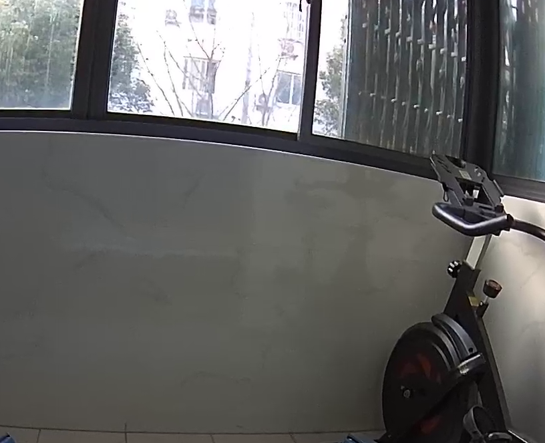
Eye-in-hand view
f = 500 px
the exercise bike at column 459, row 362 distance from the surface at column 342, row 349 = 19.6 inches.
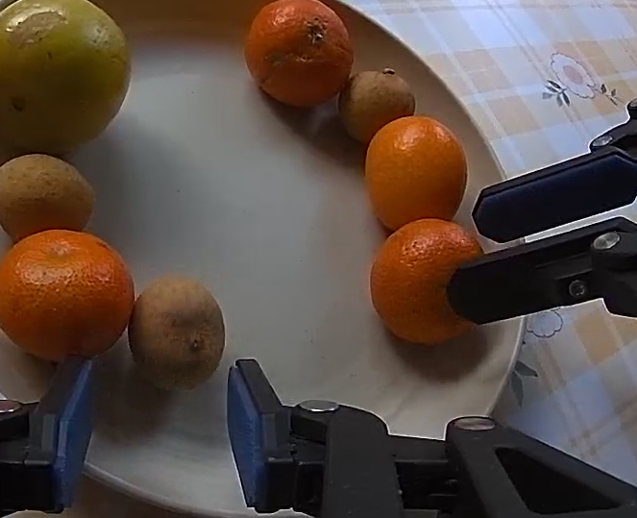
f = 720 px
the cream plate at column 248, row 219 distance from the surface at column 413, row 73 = 3.6 inches.
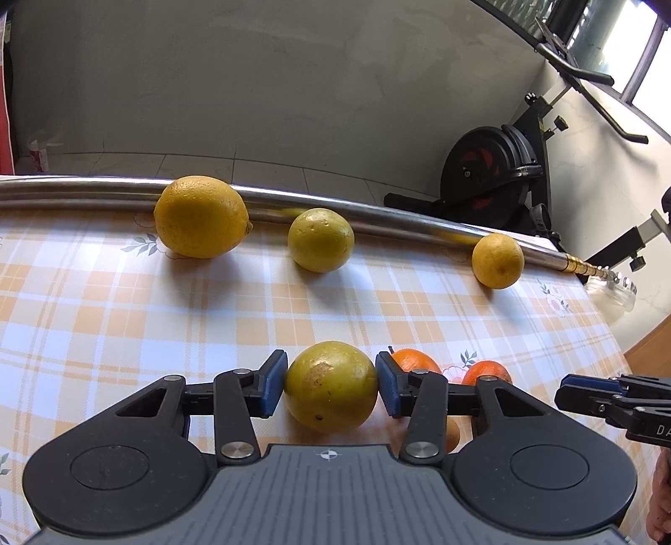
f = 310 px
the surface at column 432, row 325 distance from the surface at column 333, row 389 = 5.4 inches.
